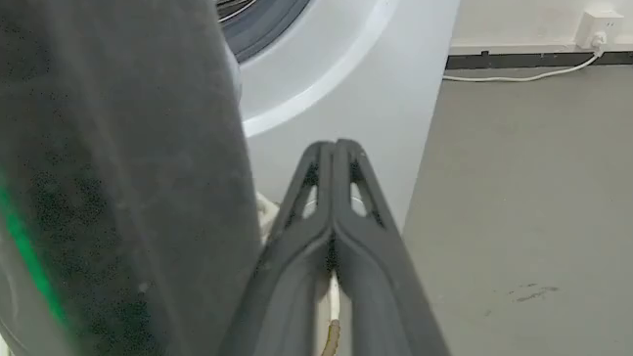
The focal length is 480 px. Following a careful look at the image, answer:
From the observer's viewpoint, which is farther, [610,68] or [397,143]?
[610,68]

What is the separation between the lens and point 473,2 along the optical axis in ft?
3.38

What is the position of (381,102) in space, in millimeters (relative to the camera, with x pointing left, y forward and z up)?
(-72, 524, 84)

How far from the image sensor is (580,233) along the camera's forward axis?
30.66 inches

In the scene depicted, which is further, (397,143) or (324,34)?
(397,143)

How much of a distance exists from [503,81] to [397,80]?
0.73 m

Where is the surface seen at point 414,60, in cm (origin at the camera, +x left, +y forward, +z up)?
(-10.4, 49.3, 12.5)

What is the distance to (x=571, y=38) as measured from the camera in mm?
1141

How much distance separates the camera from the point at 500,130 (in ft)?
3.20

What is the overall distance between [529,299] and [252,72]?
1.663ft

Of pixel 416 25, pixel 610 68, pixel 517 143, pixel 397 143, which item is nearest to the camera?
pixel 416 25

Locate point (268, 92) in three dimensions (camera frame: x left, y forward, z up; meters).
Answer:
(0.052, 0.511, 0.092)

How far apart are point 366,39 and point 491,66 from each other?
2.590 ft

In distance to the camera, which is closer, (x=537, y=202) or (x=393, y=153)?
(x=393, y=153)

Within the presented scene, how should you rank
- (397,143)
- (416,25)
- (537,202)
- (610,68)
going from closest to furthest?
(416,25), (397,143), (537,202), (610,68)

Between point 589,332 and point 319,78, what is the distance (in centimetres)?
51.0

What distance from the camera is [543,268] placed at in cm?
72.7

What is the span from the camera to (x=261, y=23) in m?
0.46

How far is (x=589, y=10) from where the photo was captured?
1.09 metres

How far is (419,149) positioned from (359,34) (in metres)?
0.17

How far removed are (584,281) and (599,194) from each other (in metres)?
0.22

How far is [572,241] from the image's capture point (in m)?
0.77

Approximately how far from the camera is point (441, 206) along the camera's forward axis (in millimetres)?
814
